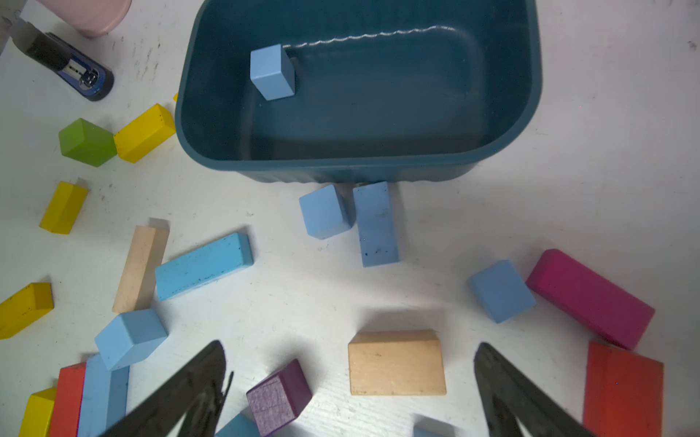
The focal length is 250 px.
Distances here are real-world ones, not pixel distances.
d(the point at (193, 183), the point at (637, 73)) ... 39.5 cm.
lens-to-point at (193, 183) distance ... 24.8 cm.
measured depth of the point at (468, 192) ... 19.7 cm.
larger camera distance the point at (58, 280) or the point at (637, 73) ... The point at (58, 280).
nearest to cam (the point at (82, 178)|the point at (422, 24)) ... The point at (422, 24).
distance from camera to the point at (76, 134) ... 25.1 cm.
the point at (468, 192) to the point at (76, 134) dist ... 38.5 cm.
